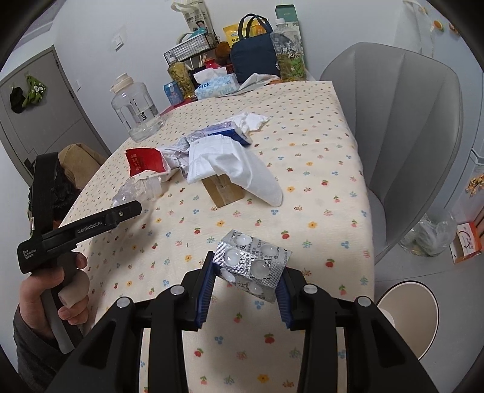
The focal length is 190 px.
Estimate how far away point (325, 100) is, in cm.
32.8
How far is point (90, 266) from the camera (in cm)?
20.1
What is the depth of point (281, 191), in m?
0.182
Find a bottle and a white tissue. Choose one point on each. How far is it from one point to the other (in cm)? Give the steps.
Bottle: at (133, 105), depth ≈ 41.1 cm
White tissue: at (214, 154), depth ≈ 14.6 cm
Offset in the image plane ≈ 38.4 cm
Depth offset = 41.1 - 14.6 = 26.5 cm
Total distance = √(offset in the image plane² + depth offset²) = √(38.4² + 26.5²) = 46.7 cm
